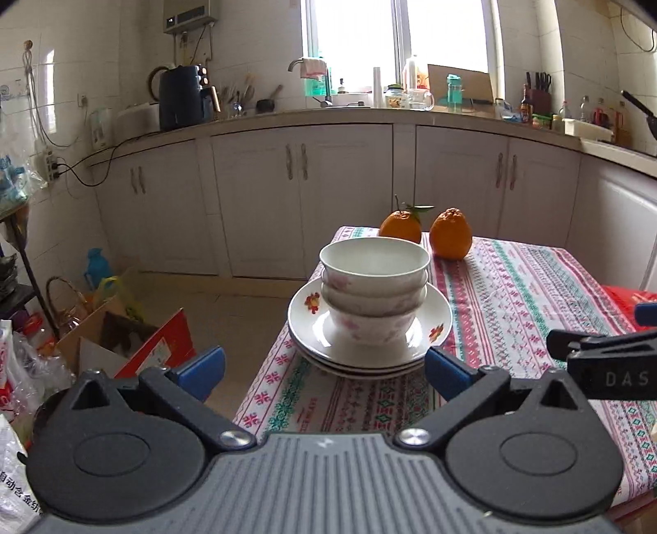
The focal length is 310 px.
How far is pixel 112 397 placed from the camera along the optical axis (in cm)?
6.4

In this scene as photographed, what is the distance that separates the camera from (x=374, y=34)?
1.301 metres

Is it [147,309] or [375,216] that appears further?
[147,309]

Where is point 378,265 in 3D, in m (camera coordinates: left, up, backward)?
(-0.058, 0.011, -0.334)

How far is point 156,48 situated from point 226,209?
1291 millimetres

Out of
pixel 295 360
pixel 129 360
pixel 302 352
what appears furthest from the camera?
pixel 129 360

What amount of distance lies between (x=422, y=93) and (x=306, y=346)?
120.3cm

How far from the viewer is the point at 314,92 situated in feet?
4.603

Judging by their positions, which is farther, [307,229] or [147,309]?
[147,309]

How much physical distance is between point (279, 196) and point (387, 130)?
51.0cm

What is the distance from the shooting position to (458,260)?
529 millimetres

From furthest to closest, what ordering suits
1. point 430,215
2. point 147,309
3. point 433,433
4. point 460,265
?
point 147,309
point 430,215
point 460,265
point 433,433

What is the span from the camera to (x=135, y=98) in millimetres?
1412

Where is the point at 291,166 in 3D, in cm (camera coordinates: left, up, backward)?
(13.6, 43.7, -116.6)

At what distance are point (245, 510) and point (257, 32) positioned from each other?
6.223 ft

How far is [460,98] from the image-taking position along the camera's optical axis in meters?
1.136

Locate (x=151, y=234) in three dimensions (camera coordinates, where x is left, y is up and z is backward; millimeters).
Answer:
(925, 220, -1436)

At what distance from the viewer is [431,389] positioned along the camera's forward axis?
283 millimetres

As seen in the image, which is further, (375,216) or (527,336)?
(375,216)

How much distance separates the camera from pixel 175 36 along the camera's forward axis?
1257 millimetres

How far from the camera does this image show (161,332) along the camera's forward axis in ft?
2.302

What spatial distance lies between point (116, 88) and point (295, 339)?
6.772 ft

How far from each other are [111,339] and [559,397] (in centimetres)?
110.3
